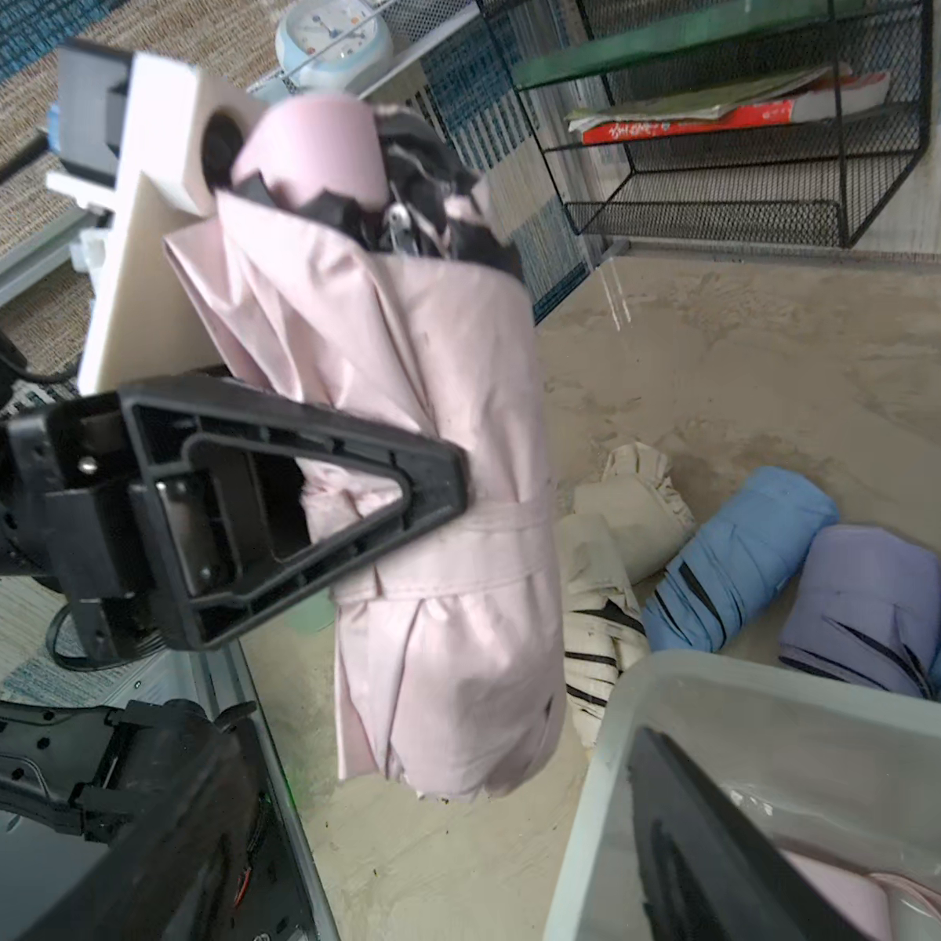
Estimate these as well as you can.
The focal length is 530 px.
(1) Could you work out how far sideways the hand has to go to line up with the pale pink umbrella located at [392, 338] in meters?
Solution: left by 0.011
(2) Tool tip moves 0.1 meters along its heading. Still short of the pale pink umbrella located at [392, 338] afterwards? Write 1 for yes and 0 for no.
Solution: 0
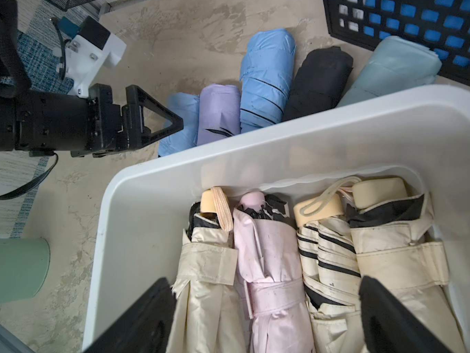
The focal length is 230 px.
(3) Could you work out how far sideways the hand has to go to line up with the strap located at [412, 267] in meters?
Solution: right by 0.118
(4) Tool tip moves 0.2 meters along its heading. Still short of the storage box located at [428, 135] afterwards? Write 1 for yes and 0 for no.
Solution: 0
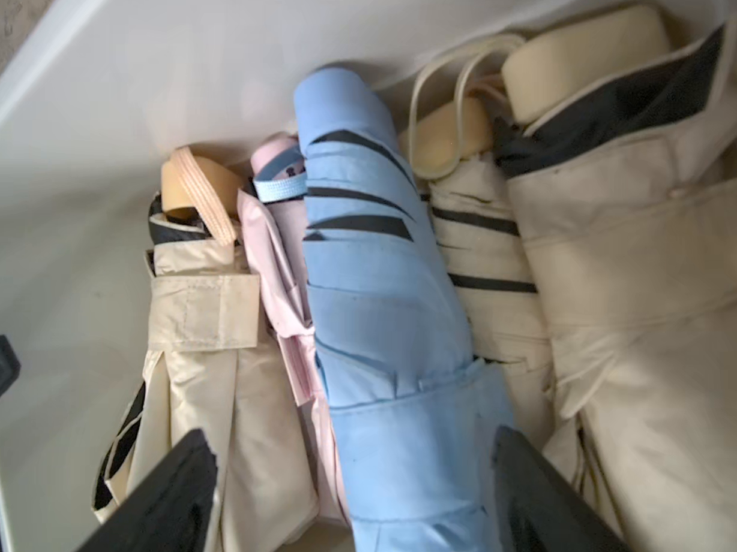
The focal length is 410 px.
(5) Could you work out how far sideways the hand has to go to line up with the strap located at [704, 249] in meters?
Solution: right by 0.097
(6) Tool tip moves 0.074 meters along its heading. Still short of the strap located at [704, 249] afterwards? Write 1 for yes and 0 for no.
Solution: 0
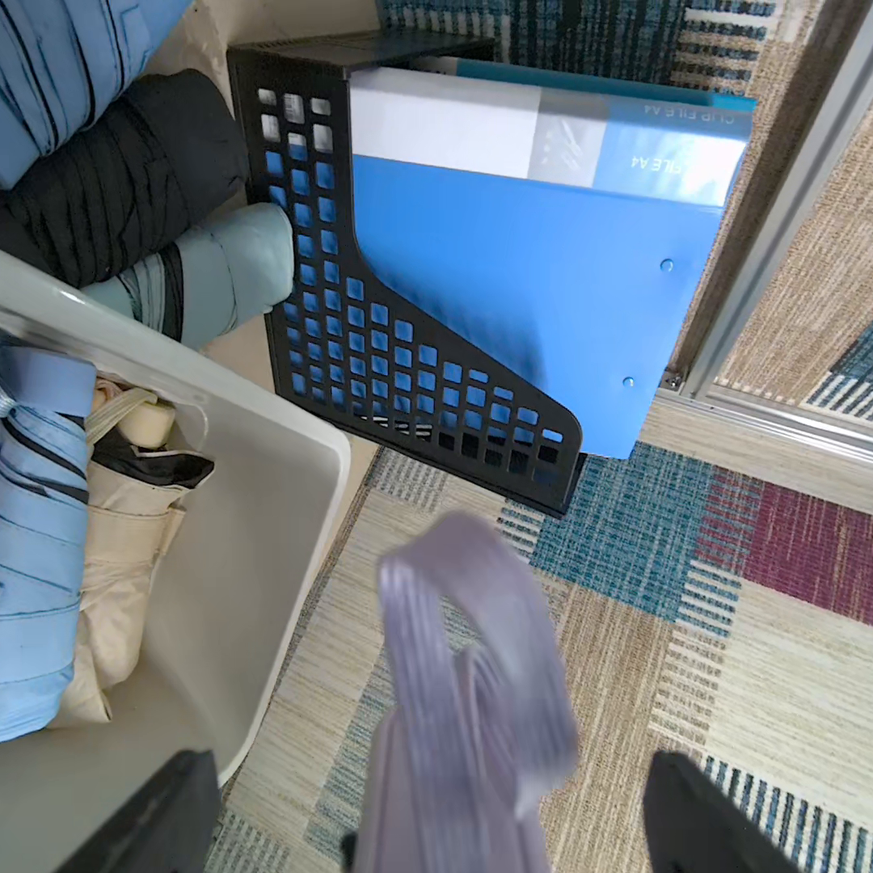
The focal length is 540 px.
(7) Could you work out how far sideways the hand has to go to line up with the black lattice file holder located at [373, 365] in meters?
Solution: left by 0.050
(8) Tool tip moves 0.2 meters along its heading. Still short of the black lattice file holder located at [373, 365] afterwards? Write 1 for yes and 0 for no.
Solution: 1
